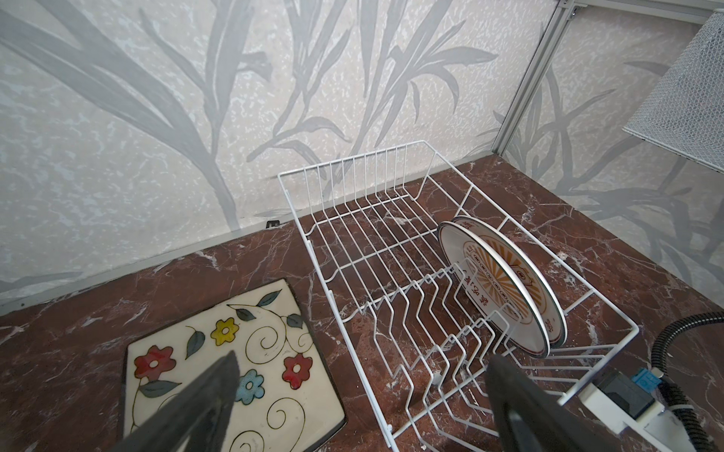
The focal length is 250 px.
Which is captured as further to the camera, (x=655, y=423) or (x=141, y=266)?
(x=141, y=266)

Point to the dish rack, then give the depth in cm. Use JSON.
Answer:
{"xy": [353, 234], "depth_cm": 52.8}

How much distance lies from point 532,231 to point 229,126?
0.646 meters

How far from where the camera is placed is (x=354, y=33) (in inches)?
16.68

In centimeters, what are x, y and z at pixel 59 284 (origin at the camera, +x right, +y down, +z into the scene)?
(-48.7, 8.9, 41.0)

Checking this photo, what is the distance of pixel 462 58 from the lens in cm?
56.7

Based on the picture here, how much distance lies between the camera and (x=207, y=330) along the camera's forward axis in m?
0.347

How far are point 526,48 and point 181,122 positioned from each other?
2.601 feet

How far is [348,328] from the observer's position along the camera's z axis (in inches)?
15.71

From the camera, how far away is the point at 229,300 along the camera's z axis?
37.1 cm

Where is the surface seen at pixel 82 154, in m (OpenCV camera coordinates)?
(-0.375, -0.088, 0.342)

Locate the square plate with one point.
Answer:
(219,352)

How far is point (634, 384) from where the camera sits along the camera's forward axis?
0.748ft

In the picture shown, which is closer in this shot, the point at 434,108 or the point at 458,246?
the point at 458,246

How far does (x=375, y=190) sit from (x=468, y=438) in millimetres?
469

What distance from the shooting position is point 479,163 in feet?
2.463

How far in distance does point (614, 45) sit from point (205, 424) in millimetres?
882

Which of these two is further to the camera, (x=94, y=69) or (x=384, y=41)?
(x=384, y=41)

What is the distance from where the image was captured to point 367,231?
1.763 ft
